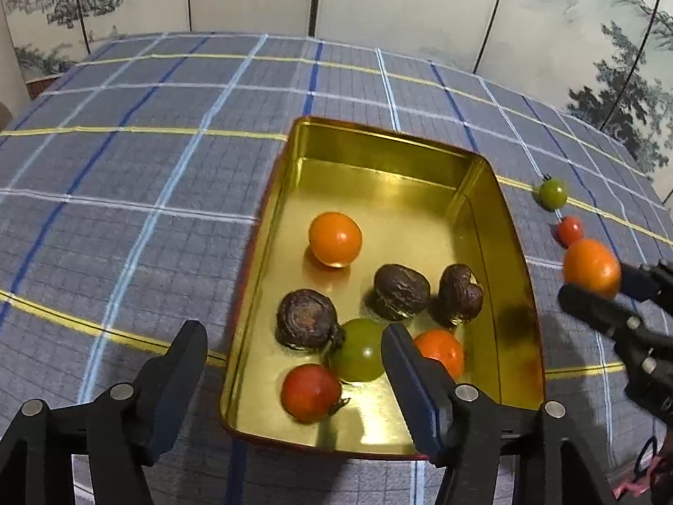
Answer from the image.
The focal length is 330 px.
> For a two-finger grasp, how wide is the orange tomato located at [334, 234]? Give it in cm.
My estimate is 3.5 centimeters.
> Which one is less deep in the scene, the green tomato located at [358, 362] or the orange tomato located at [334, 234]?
It looks like the green tomato is nearer.
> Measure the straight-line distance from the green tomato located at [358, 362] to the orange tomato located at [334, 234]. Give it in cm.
About 8.3 centimeters, straight-line.
